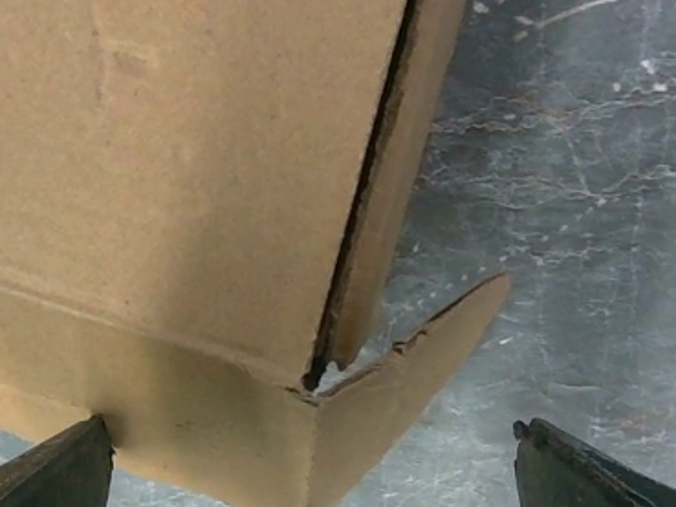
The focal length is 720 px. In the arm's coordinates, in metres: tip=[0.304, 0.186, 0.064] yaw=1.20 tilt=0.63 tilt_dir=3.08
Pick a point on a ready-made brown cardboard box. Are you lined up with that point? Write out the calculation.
Ready-made brown cardboard box: pixel (72, 167)
Going straight down, the gripper lands at: (309, 438)
Offset right in the image ~ -0.031 m
Offset up in the image ~ 0.055 m
Image right, in the arm's axes = (cos(yaw), sin(yaw)) = (cos(1.20), sin(1.20)) = (0.362, 0.932)
Image up, in the arm's axes = (-sin(yaw), cos(yaw)) = (-0.932, 0.362)
Move = offset right * image right + offset up * image up = -0.031 * (0.362, 0.932) + 0.055 * (-0.932, 0.362) = (-0.062, -0.009) m
Goal = tip + move = (0.304, 0.186) + (-0.062, -0.009) = (0.242, 0.177) m
Length of the move = sqrt((-0.062)**2 + (-0.009)**2) = 0.063 m
Lined up (within 0.02 m)? 0.063 >= 0.02, so no
